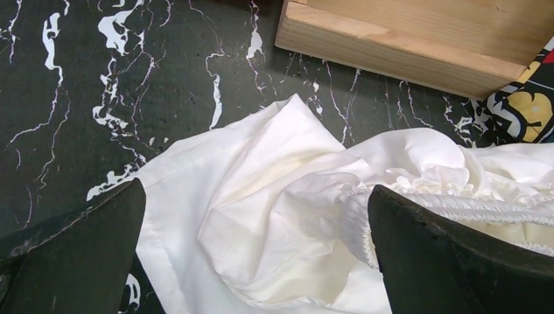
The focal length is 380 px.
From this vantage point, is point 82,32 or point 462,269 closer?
point 462,269

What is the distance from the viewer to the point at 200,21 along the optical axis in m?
0.338

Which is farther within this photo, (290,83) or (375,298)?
(290,83)

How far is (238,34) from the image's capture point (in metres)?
0.343

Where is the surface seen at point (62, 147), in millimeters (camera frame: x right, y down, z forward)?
(-175, -8, 299)

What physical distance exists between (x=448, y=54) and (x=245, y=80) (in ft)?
0.569

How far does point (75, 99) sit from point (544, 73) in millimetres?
397

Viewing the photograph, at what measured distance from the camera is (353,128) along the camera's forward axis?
0.349 metres

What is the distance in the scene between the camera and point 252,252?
0.873 feet

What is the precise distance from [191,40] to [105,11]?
7.9 centimetres

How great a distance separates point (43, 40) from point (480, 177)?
36.4 centimetres

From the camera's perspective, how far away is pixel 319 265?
10.31 inches

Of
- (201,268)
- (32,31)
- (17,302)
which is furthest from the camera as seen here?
(32,31)

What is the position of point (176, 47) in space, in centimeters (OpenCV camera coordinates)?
(-9.0, -9.7, 33.0)

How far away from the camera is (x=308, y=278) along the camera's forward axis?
25.9 centimetres

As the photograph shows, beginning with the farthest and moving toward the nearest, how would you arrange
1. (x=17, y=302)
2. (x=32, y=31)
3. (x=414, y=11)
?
(x=414, y=11), (x=32, y=31), (x=17, y=302)

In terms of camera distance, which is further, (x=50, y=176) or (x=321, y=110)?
(x=321, y=110)

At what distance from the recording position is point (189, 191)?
0.987ft

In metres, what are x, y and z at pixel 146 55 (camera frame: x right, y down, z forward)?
(-0.115, -0.089, 0.324)

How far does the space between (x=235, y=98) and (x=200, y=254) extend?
0.136 metres

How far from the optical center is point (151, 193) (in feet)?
0.981

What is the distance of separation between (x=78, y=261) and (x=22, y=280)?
0.075 ft

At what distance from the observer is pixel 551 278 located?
60mm
